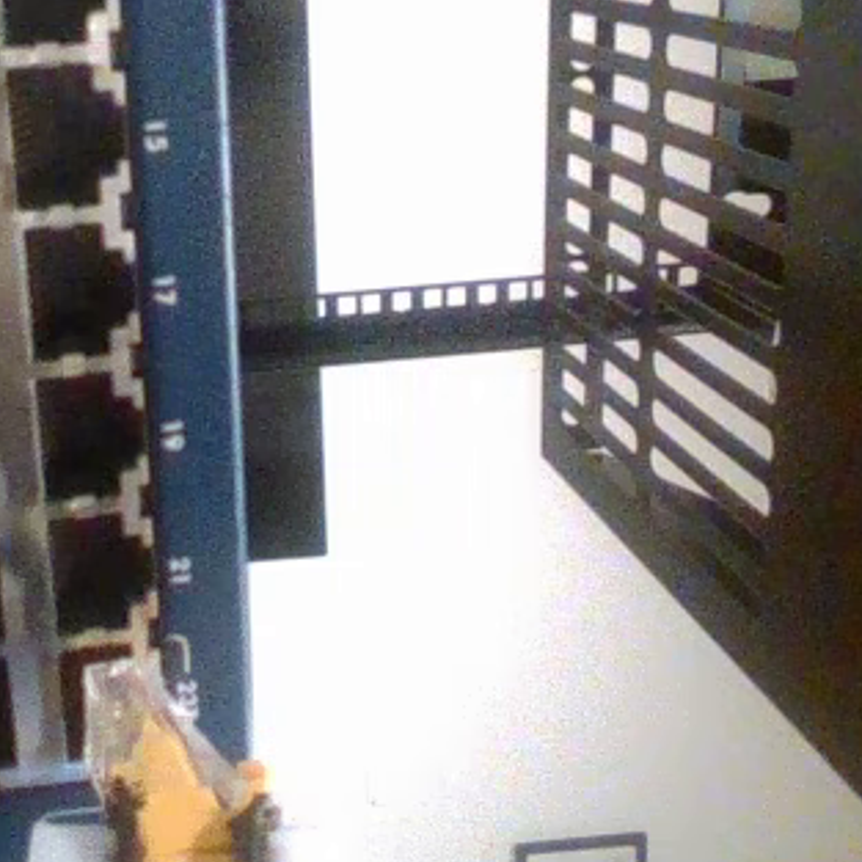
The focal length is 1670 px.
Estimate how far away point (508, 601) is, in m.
2.989
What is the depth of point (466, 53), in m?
2.850
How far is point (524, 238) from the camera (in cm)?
292.5
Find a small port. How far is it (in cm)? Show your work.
Pixel: (81, 285)
Edges: (76, 229), (86, 353)
Size in pixels = √((86 - 76)² + (353 - 229)²) = 124 px
True size ≈ 1.2 cm
Distance from the camera = focal length · true size / size in pixels = 1670 · 1.2 / 124 = 16.2 cm
